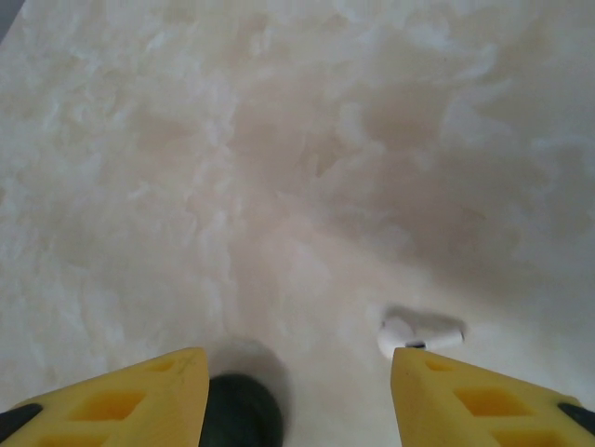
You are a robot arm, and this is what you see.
If a gripper meant to grasp the leftmost of the white earbud at 421,332 or the black puck at 244,410 in the image slipped onto the other one, which did it end up grasping? the white earbud
Which side of the white earbud at 421,332, right or left in the camera view, faces away from the black puck at 244,410? right
Sliding a ruler held flat across the picture from its bottom edge upward, which of the black puck at 244,410 or the white earbud at 421,332 does the ruler reach first? the black puck
